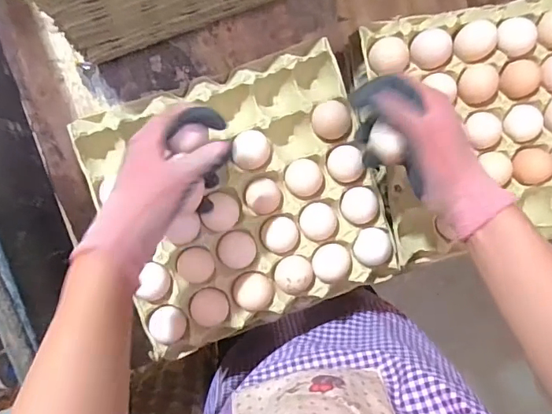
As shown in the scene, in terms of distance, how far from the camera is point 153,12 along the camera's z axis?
51.6cm

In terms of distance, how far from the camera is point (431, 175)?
375 mm

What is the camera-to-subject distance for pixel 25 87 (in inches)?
25.01

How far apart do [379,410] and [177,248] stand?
262 millimetres

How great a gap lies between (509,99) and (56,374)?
52.5cm

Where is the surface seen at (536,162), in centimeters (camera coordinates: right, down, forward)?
(30.1, -5.1, 53.2)

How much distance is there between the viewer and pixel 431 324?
1.409 m

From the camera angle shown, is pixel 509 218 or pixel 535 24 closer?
pixel 509 218

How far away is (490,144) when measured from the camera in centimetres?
52.5

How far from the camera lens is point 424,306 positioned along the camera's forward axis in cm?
140.8

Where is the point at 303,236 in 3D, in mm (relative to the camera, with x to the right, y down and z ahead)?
(31, 33, 514)

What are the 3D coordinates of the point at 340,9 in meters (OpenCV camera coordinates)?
(0.094, -0.289, 0.672)

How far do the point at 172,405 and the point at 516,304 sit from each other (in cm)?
67.3

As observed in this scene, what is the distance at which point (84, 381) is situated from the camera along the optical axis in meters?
0.301

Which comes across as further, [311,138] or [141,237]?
[311,138]

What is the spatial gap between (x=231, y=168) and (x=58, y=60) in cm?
32.4

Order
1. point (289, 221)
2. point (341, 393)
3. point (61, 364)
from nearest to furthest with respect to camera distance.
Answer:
1. point (61, 364)
2. point (341, 393)
3. point (289, 221)

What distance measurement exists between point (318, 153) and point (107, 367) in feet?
0.985

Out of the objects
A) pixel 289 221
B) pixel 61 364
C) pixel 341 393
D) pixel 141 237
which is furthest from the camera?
pixel 289 221

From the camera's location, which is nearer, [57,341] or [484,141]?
[57,341]

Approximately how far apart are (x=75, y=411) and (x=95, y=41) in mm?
414

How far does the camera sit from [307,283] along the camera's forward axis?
0.507 m

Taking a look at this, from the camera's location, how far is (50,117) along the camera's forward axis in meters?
0.640
